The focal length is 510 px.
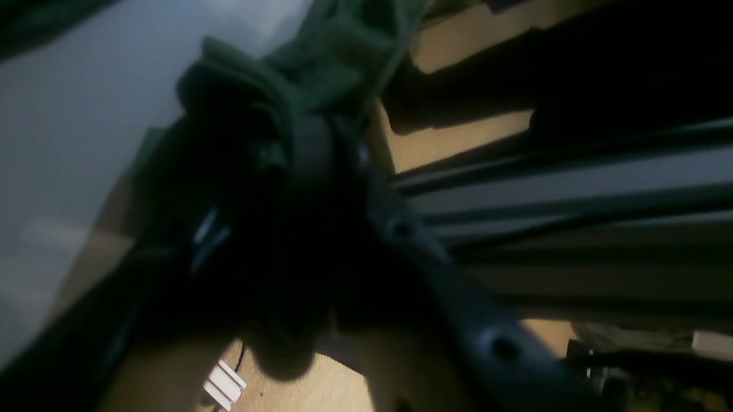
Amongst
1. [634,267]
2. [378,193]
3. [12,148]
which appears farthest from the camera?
[634,267]

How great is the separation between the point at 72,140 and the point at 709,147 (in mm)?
233

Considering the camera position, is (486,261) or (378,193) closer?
(378,193)

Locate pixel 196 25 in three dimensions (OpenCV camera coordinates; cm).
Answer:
(-7.1, -7.5, 20.1)

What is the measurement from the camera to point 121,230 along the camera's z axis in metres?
0.177

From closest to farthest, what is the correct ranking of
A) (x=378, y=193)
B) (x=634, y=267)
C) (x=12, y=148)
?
(x=378, y=193) < (x=12, y=148) < (x=634, y=267)

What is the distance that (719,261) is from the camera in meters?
0.195

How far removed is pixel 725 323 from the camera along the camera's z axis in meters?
0.210

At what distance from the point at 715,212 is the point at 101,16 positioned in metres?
0.227

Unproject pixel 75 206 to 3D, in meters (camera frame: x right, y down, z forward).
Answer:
(-0.101, 0.000, 0.166)

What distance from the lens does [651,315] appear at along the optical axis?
22.9cm

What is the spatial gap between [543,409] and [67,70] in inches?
6.99

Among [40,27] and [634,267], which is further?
[634,267]

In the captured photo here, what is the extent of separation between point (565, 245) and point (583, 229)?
11 millimetres

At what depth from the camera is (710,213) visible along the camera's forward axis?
19.1cm

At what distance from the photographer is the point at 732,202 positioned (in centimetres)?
18.8

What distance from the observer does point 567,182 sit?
9.56 inches

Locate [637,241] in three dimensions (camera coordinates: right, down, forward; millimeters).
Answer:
(101, 13, 209)

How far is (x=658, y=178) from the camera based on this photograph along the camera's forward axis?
21.4 cm

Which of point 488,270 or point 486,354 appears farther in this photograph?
point 488,270

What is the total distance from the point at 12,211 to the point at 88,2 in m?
0.078

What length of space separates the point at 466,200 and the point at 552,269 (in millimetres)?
55

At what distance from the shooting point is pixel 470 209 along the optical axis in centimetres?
27.0
